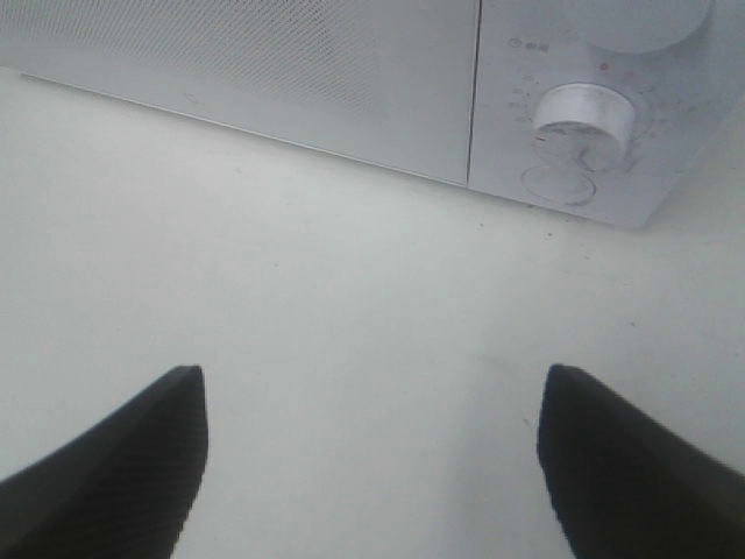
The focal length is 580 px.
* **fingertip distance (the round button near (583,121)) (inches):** 5.8
